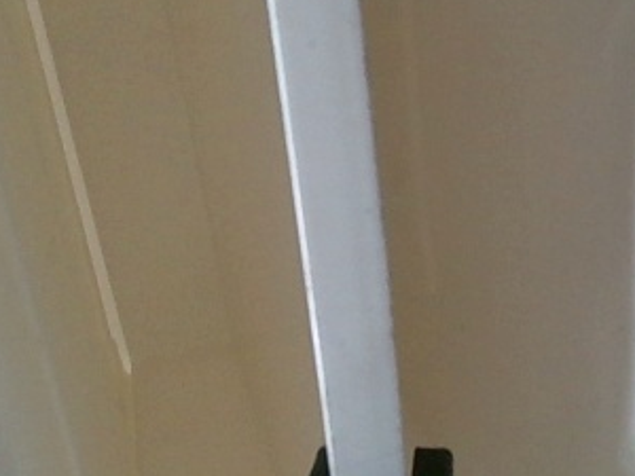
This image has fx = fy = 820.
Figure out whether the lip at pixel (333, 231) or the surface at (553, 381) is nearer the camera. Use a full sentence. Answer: Depth-wise, of the surface at (553, 381) and the lip at pixel (333, 231), the nearer is the lip at pixel (333, 231).
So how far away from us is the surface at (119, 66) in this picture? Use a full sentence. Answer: The distance between the lens and the surface at (119, 66) is 40.6cm.
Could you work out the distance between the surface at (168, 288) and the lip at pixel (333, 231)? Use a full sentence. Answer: The distance from the surface at (168, 288) to the lip at pixel (333, 231) is 34.4cm.
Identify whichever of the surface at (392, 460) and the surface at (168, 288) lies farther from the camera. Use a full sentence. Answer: Of the surface at (392, 460) and the surface at (168, 288), the one sitting further away is the surface at (168, 288).
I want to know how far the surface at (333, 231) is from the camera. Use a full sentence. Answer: The surface at (333, 231) has a depth from the camera of 11.9cm.
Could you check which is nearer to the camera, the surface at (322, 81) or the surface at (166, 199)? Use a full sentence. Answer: Between the surface at (322, 81) and the surface at (166, 199), the one more in the foreground is the surface at (322, 81).
